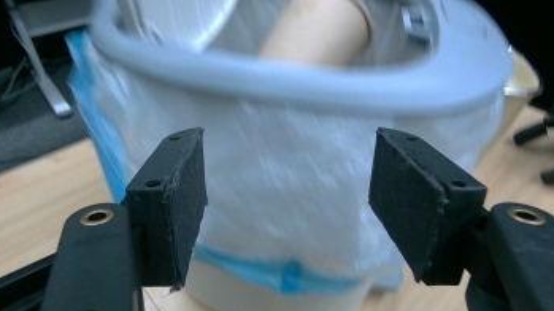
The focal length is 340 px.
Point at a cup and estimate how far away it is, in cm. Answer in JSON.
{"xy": [323, 30], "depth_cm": 25.6}
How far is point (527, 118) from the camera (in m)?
0.567
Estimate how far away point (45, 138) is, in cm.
148.2
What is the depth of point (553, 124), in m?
0.468
